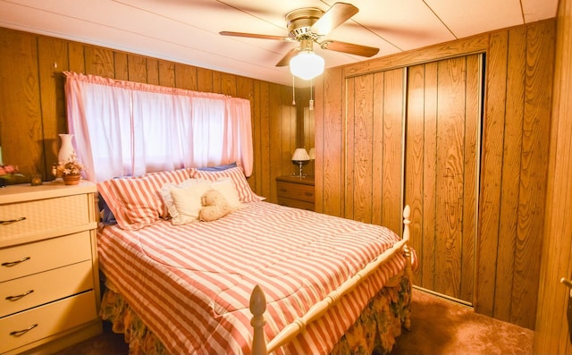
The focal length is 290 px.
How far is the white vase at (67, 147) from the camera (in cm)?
212.1
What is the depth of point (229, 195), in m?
2.62
